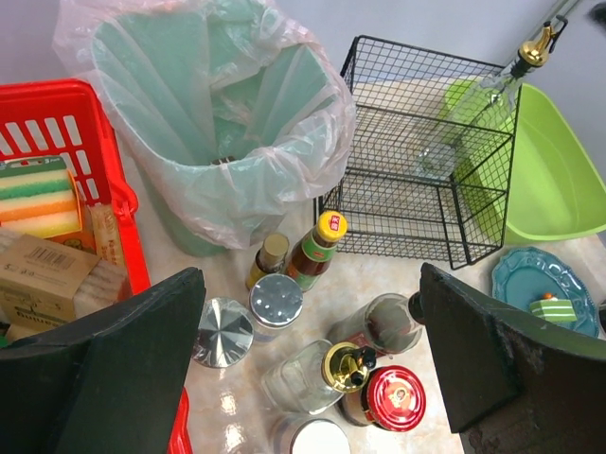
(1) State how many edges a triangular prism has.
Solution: A triangular prism has nine edges.
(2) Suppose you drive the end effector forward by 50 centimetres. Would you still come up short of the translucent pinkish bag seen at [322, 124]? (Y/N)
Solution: N.
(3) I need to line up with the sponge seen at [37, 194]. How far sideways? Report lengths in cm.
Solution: Left by 29.1 centimetres.
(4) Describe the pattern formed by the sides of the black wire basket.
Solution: The sides form an open grid of thin black wires.
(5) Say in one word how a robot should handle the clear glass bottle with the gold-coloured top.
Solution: Gently
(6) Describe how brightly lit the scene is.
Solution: The scene is brightly and fairly evenly lit.
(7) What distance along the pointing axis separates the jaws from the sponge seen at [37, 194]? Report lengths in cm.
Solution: Approx. 19.3 centimetres.
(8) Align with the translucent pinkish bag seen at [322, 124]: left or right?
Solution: Right.
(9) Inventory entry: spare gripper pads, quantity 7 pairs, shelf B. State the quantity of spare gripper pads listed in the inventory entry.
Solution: The entry lists 7 pairs of spare gripper pads.
